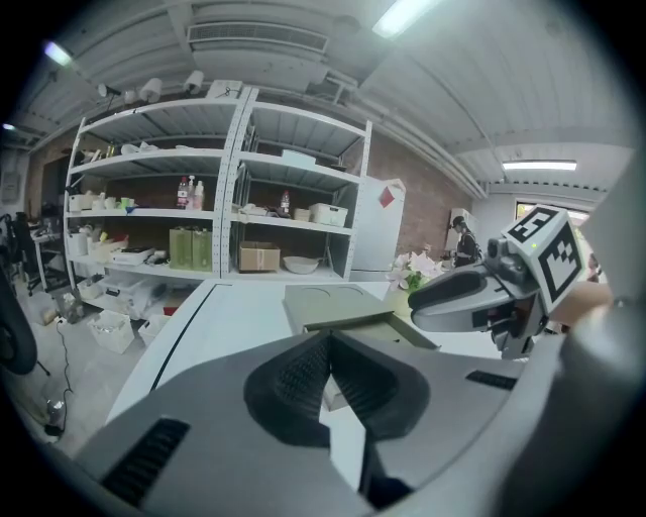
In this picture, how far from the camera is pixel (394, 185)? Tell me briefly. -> The depth is 1.281m.
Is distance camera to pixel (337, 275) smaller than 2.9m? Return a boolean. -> True
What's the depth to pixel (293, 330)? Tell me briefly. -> That's 0.307m.
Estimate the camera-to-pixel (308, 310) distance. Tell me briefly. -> Its depth is about 0.308m.
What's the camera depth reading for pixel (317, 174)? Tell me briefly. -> I'd estimate 1.062m.
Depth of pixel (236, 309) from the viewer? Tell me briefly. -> Close to 0.340m.
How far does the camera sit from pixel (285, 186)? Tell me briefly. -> About 1.515m from the camera.
